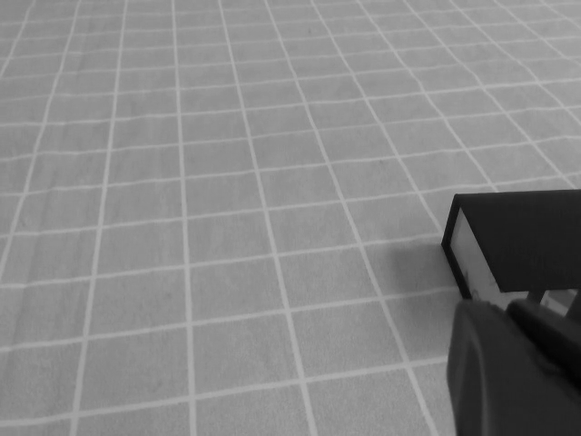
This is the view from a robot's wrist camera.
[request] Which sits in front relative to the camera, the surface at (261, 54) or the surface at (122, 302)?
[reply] surface at (122, 302)
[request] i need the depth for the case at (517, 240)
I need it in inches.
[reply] 9.9
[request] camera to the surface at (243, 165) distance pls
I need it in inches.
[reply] 14.7
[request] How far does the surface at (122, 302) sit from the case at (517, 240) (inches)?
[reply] 7.7
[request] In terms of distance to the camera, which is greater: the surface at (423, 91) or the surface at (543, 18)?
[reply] surface at (543, 18)
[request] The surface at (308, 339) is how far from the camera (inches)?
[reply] 10.6
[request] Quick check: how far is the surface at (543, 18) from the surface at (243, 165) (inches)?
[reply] 15.1
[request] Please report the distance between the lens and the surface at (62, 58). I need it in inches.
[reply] 19.5
